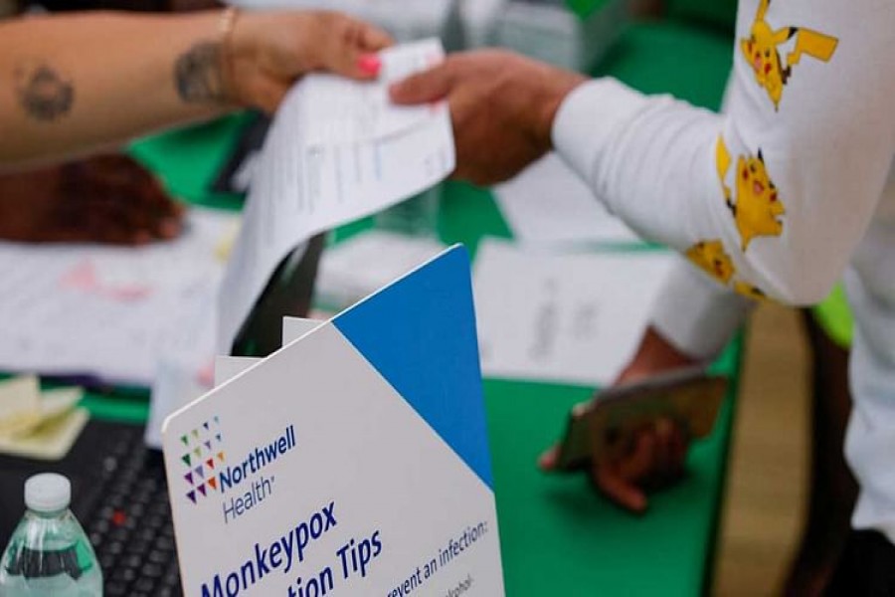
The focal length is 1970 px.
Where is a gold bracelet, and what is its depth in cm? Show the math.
Location: (228, 50)
Edges: (227, 7), (230, 99)
Span in pixels = √((230 − 227)² + (99 − 7)²) = 92 px
True span ≈ 6.5 cm
Depth = focal length × true span ÷ span in pixels = 1970 × 6.5 ÷ 92 = 139.2 cm
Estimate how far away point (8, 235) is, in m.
1.579
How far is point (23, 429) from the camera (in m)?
1.333
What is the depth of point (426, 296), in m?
0.967
